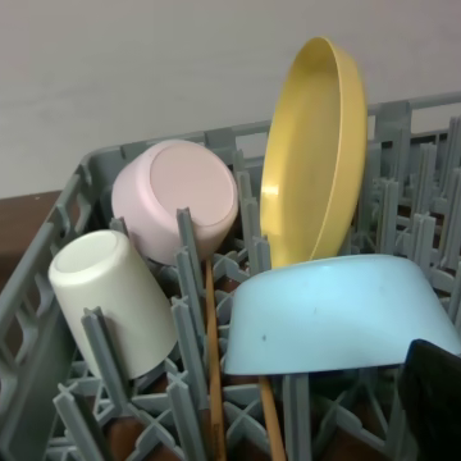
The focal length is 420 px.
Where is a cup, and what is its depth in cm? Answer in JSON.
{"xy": [100, 277], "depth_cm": 25.1}
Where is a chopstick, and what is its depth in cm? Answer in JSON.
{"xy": [217, 411], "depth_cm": 24.8}
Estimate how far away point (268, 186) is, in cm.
38.9
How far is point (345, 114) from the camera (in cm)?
23.0
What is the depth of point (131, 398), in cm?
27.3
